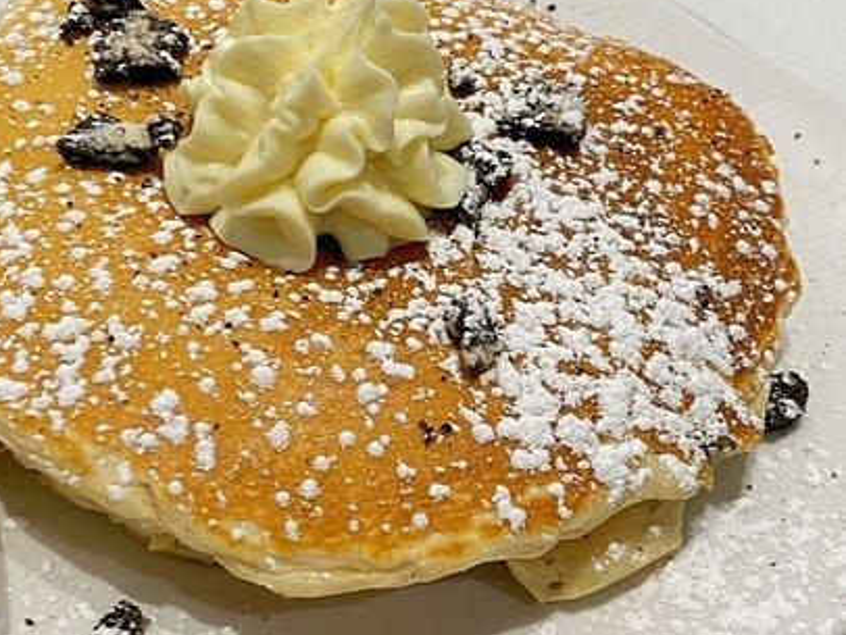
Query: Determine whether the whipped cream dollop is wider than 0.12 metres.
Result: No
Query: Figure out the length of the oreo cookie piece seen at (x=115, y=142). (Unit: m) Leave out the unit.
Result: 0.023
Query: Report the depth value at the oreo cookie piece seen at (x=115, y=142). (Unit: m) Leave out the unit.
Result: 0.370
